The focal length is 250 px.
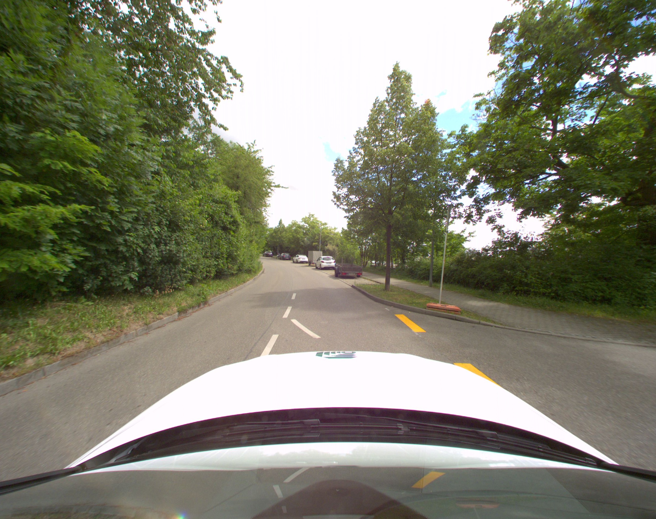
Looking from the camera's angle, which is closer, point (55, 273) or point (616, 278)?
point (55, 273)

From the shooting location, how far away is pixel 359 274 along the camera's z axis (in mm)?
17114

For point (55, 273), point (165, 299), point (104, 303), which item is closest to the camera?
point (55, 273)

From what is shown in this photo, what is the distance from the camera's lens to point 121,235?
5.51 m

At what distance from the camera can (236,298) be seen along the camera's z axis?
962 cm

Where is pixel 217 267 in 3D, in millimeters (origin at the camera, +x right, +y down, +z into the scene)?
(-4979, 405, 10644)

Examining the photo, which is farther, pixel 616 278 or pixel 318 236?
pixel 318 236

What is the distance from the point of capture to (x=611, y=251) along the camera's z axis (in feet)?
27.2

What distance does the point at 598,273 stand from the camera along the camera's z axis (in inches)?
307

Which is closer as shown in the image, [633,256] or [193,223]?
[193,223]

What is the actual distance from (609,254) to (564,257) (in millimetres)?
2331

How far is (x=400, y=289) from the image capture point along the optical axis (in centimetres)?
1114

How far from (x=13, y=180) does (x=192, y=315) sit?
430 cm

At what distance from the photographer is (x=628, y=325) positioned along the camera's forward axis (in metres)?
5.62

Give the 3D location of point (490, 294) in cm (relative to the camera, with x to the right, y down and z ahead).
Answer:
(583, 133, 907)

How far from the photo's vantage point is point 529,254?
29.6 feet

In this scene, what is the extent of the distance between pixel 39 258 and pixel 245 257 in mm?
10637

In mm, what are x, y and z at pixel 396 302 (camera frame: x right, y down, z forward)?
(2034, 1373, 7749)

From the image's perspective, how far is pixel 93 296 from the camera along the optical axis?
17.0 ft

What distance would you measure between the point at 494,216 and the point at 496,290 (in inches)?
174

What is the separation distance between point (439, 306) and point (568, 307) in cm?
386

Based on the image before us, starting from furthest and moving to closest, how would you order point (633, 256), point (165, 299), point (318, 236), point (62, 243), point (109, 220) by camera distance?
point (318, 236) > point (633, 256) > point (165, 299) > point (109, 220) > point (62, 243)

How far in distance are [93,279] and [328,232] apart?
129 ft
